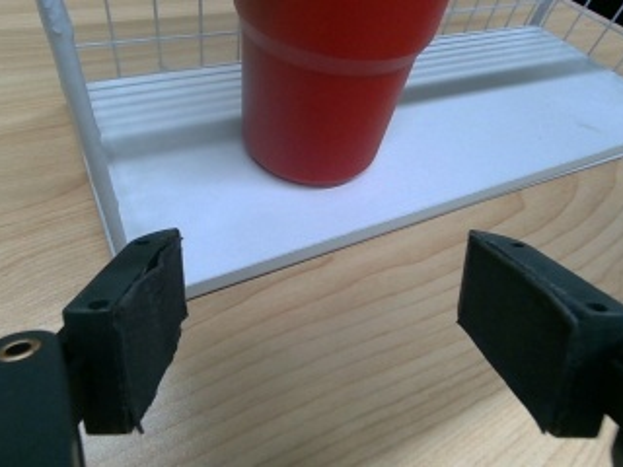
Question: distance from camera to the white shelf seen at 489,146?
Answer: About 25.9 cm

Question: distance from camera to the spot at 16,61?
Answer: About 25.9 cm

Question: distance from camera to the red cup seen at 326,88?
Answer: About 16.4 cm

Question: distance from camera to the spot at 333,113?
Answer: About 17.4 cm

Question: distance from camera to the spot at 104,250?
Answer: About 18.3 cm

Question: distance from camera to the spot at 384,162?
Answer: About 23.2 cm

